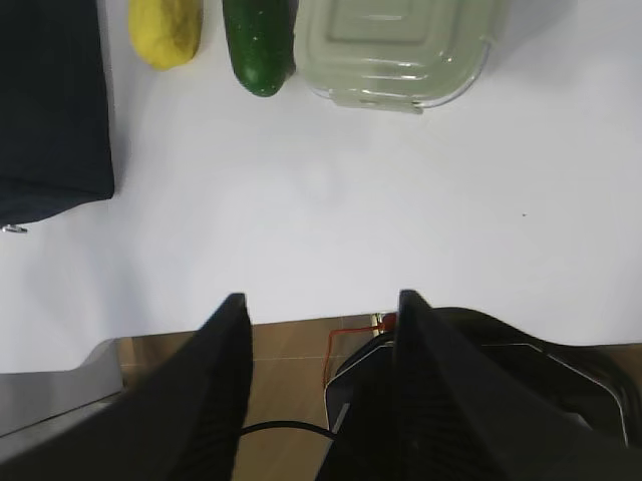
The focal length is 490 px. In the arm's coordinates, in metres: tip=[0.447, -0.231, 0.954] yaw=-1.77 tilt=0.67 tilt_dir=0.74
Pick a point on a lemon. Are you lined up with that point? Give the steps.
Lemon: pixel (165, 32)
Where the gripper would land if it went straight down: (488, 251)
Offset right in the picture ≈ -0.216 m
Offset up in the picture ≈ 0.148 m
Picture right, in the arm's axes = (cos(yaw), sin(yaw)) = (cos(-1.77), sin(-1.77)) = (-0.198, -0.980)
Picture up, in the arm's axes = (-sin(yaw), cos(yaw)) = (0.980, -0.198)
Move = offset right × picture right + offset up × picture up = -0.216 × (-0.198, -0.980) + 0.148 × (0.980, -0.198) = (0.188, 0.182) m
Goal = tip + move = (0.447, -0.231) + (0.188, 0.182) = (0.635, -0.049) m
Length of the move = √(0.188² + 0.182²) = 0.262 m
Lined up (within 0.02 m)? 0.262 ≥ 0.02, so no
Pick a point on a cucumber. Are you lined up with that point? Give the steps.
Cucumber: pixel (258, 44)
Where the gripper would land if it went straight down: (488, 251)
Offset right in the picture ≈ -0.129 m
Offset up in the picture ≈ 0.125 m
Picture right, in the arm's axes = (cos(yaw), sin(yaw)) = (cos(-1.77), sin(-1.77)) = (-0.198, -0.980)
Picture up, in the arm's axes = (-sin(yaw), cos(yaw)) = (0.980, -0.198)
Move = offset right × picture right + offset up × picture up = -0.129 × (-0.198, -0.980) + 0.125 × (0.980, -0.198) = (0.148, 0.102) m
Goal = tip + move = (0.447, -0.231) + (0.148, 0.102) = (0.595, -0.129) m
Length of the move = √(0.148² + 0.102²) = 0.180 m
Lined up (within 0.02 m)? 0.180 ≥ 0.02, so no
